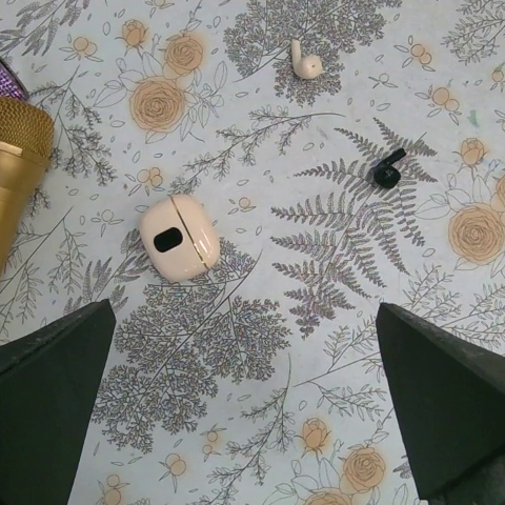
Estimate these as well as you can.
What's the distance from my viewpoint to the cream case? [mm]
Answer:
284
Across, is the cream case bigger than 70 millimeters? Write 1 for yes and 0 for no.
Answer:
0
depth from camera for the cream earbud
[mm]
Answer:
304
